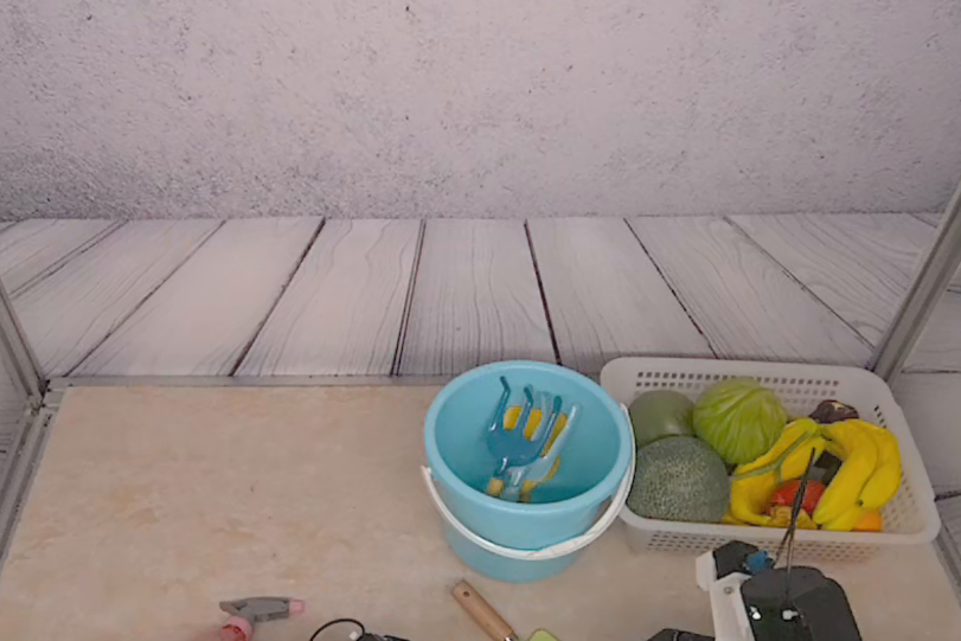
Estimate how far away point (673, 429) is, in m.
1.07
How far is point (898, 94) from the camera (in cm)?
96.2
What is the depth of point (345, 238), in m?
1.10
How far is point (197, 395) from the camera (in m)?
1.24
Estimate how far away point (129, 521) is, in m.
1.09
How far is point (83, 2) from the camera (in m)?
0.89
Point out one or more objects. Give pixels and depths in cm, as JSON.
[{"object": "blue rake yellow handle", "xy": [530, 423], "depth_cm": 101.3}, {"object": "yellow toy shovel", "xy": [555, 446], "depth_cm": 100.4}, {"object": "dark green melon", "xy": [674, 479], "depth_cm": 97.3}, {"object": "green cabbage", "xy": [737, 421], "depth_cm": 99.9}]
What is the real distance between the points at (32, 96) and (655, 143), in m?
0.69
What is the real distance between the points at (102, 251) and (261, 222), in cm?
20.9
